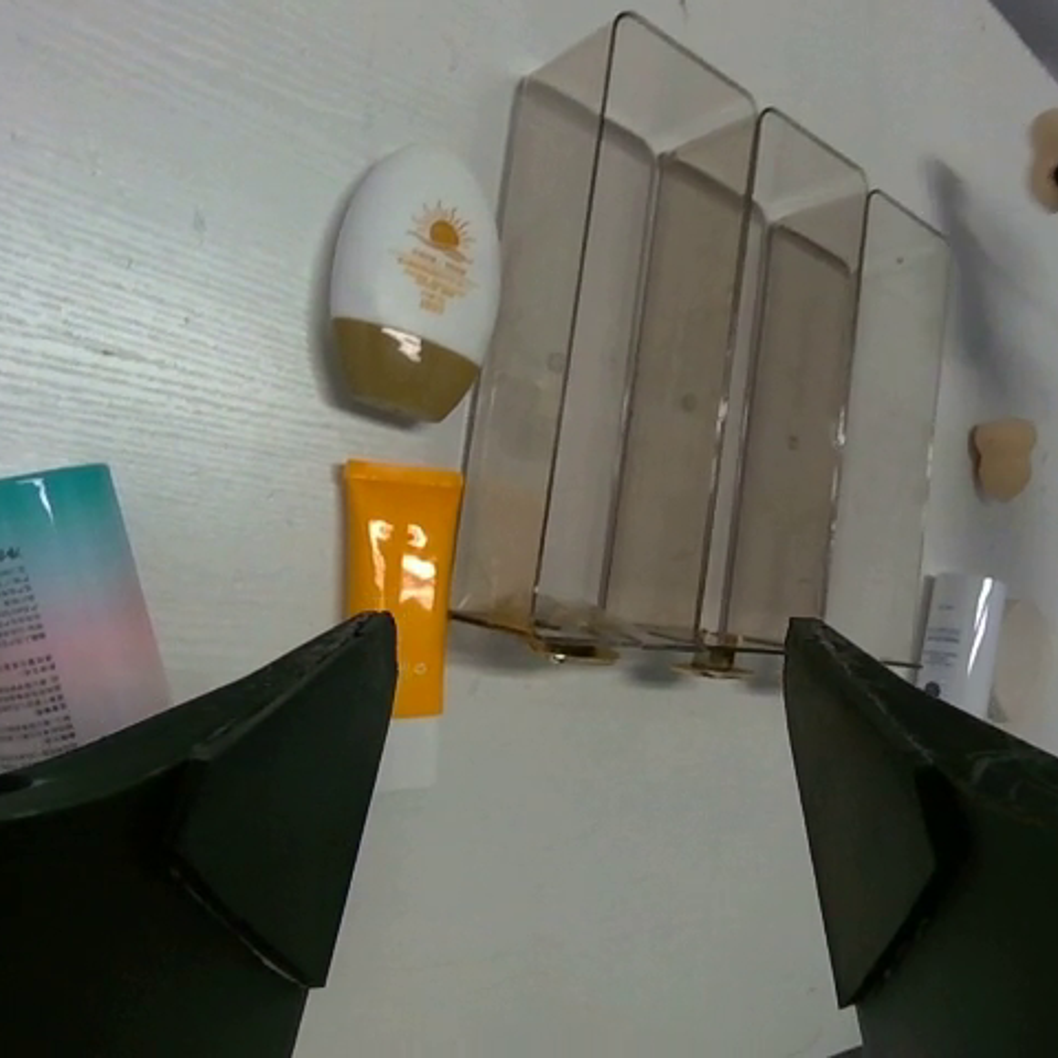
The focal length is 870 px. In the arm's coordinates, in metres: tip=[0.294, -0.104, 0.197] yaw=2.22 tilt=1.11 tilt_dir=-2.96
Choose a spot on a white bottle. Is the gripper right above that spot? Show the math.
White bottle: at (415, 287)
Where the gripper would land: (232, 602)
Gap right in the picture ≈ 0.047 m
Gap up in the picture ≈ 0.107 m
Picture right, in the arm's axes = (cos(yaw), sin(yaw)) = (cos(2.22), sin(2.22)) = (-0.605, 0.797)
Picture up, in the arm's axes = (-sin(yaw), cos(yaw)) = (-0.797, -0.605)
Move = gap right × picture right + gap up × picture up = 0.047 × (-0.605, 0.797) + 0.107 × (-0.797, -0.605) = (-0.114, -0.027) m
Goal = tip + move = (0.294, -0.104) + (-0.114, -0.027) = (0.180, -0.131) m
Length of the move = √((-0.114)² + (-0.027)²) = 0.117 m
Lined up (within 0.02 m)? 0.117 ≥ 0.02, so no
